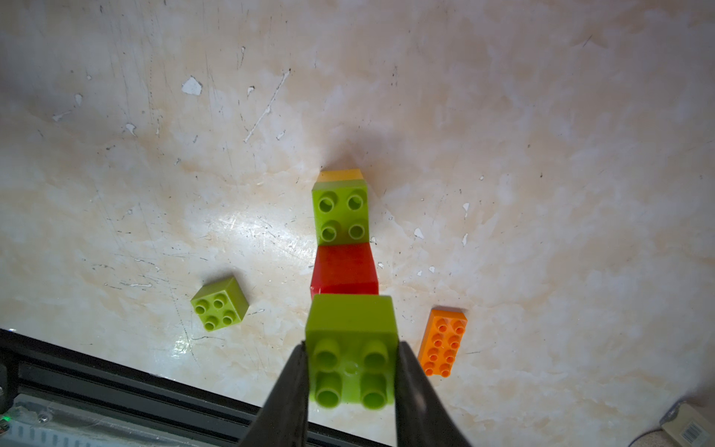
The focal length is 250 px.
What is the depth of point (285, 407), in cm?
6.6
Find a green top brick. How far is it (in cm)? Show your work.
Position in the image: (339, 197)
Edge pixels: (314, 214), (367, 211)
Size in pixels = √((367 - 314)² + (214 - 211)²) = 53 px
Physical size ≈ 3.1 cm
Depth = focal length × physical size / size in pixels = 250 × 3.1 / 53 = 14.6 cm
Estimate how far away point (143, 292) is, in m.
0.224
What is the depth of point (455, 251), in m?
0.219
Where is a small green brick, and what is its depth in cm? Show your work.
Position in the image: (351, 326)
Edge pixels: (307, 350), (396, 352)
Size in pixels = √((396 - 307)² + (352 - 350)²) = 89 px
Physical size ≈ 3.1 cm
Depth = focal length × physical size / size in pixels = 250 × 3.1 / 89 = 8.7 cm
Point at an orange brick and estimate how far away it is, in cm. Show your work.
Position in the image: (440, 340)
Edge pixels: (423, 337), (458, 348)
Size in pixels = √((458 - 423)² + (348 - 337)²) = 37 px
Physical size ≈ 3.4 cm
Depth = focal length × physical size / size in pixels = 250 × 3.4 / 37 = 23.0 cm
